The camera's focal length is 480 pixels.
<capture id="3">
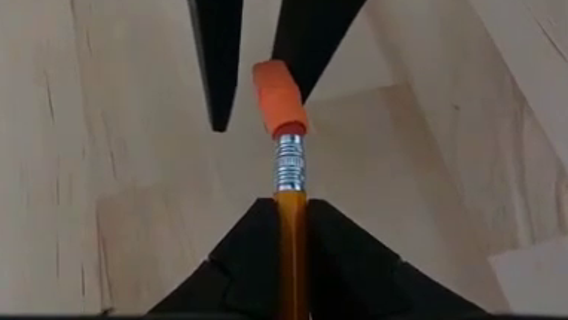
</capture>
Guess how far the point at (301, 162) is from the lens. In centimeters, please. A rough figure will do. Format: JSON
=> {"estimate_cm": 11}
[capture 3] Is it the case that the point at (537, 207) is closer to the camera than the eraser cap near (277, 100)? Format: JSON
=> {"estimate": false}
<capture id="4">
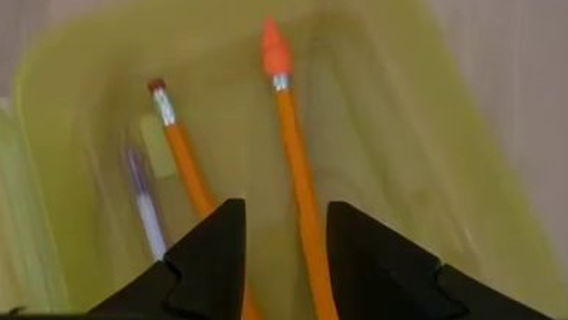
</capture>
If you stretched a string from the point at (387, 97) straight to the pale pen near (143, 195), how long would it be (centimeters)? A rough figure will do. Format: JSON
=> {"estimate_cm": 10}
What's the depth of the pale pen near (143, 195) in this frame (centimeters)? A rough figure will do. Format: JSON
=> {"estimate_cm": 18}
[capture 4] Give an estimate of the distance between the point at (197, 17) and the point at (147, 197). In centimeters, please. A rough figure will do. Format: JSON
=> {"estimate_cm": 8}
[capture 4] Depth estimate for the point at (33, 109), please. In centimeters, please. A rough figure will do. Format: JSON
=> {"estimate_cm": 18}
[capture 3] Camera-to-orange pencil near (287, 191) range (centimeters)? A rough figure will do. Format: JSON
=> {"estimate_cm": 10}
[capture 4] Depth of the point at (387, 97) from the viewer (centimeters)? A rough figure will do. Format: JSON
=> {"estimate_cm": 19}
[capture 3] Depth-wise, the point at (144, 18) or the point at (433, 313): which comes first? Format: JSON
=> {"estimate": "point at (433, 313)"}
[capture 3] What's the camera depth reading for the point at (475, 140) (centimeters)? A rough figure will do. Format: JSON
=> {"estimate_cm": 20}
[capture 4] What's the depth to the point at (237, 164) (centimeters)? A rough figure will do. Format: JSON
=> {"estimate_cm": 18}
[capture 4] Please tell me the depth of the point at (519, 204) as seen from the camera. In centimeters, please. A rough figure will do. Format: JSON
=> {"estimate_cm": 18}
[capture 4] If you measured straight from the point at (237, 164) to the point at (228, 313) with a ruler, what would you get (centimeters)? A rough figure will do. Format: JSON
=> {"estimate_cm": 11}
